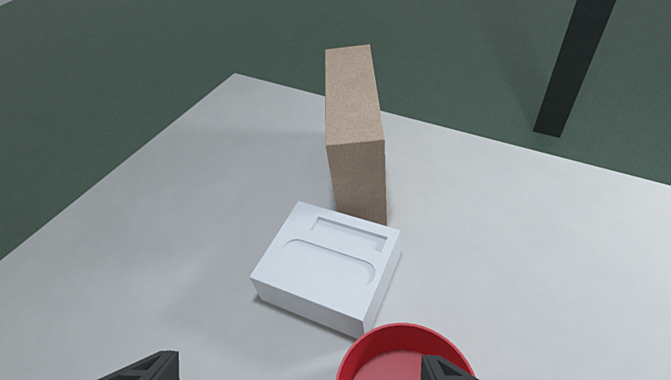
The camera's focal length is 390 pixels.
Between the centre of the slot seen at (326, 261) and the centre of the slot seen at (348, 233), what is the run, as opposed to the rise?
0.04 m
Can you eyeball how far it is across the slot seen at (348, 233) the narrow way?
0.02 m
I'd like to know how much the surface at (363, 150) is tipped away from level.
90°
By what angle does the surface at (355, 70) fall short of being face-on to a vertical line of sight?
0°
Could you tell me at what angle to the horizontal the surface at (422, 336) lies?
86°
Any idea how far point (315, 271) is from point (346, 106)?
0.18 m
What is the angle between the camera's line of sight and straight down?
42°
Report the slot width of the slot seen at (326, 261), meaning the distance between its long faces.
0.03 m
